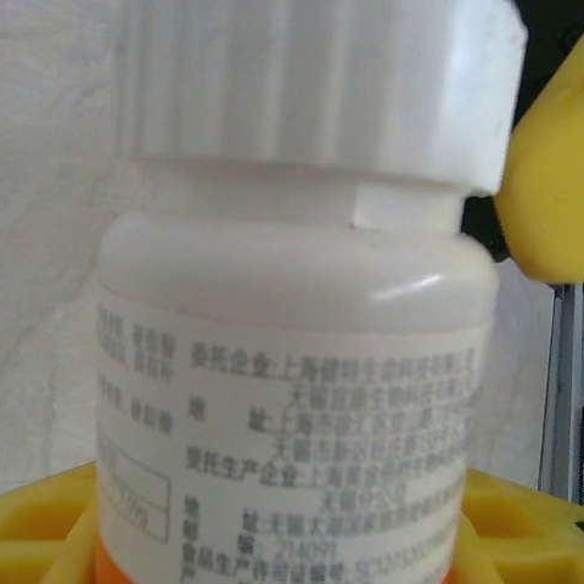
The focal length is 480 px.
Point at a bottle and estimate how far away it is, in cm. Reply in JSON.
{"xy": [297, 297], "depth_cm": 4.5}
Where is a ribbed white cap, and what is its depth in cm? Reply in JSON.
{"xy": [368, 85], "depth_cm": 4.5}
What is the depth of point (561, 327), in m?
0.54
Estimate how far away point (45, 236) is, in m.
0.34
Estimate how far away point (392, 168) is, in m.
0.05
